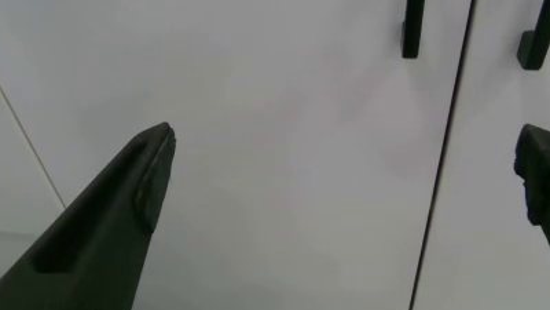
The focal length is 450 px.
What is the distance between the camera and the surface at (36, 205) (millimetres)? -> 533 millimetres.
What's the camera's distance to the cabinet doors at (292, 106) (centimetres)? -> 35.3 centimetres.
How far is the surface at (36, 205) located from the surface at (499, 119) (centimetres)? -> 49.2 centimetres.
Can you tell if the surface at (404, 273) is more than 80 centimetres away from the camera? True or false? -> False.
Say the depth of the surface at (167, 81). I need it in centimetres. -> 36.4 centimetres.
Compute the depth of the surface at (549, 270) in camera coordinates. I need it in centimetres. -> 40.6 centimetres.
